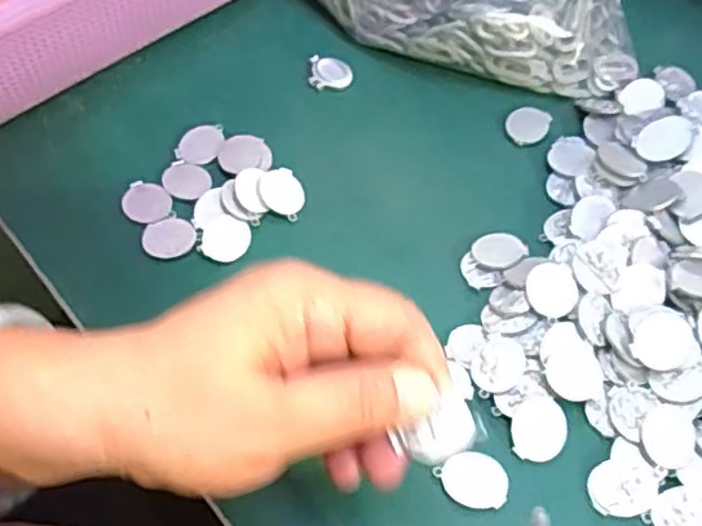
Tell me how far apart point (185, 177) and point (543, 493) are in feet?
0.726

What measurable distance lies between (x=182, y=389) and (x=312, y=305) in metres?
0.044

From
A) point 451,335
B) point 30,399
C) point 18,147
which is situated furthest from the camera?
point 18,147

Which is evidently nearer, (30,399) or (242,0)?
(30,399)

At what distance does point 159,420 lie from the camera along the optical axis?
0.205 metres

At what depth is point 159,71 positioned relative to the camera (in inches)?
16.13

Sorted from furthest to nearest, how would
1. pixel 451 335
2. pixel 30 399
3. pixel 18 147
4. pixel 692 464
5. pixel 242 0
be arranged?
pixel 242 0, pixel 18 147, pixel 451 335, pixel 692 464, pixel 30 399

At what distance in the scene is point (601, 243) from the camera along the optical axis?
329 millimetres

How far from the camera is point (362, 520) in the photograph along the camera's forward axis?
0.288 metres

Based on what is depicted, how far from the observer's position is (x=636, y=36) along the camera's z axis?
1.365ft

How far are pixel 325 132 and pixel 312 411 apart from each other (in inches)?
8.31

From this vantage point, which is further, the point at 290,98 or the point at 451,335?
the point at 290,98

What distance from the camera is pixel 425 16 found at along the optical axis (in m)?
0.403

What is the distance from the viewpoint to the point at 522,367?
310 millimetres

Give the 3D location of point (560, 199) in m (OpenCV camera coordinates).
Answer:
(0.103, -0.031, 0.363)

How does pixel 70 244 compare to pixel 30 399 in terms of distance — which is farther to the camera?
pixel 70 244

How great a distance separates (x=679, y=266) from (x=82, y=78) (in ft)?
1.030

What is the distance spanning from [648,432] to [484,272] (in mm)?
97

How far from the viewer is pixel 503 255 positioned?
13.48 inches

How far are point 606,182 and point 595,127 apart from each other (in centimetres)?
4.2

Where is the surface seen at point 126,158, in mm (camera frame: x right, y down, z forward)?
(-115, -53, 374)

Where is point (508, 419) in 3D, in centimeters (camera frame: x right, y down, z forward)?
(6.5, 6.4, 30.2)

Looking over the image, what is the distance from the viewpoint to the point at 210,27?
0.427m
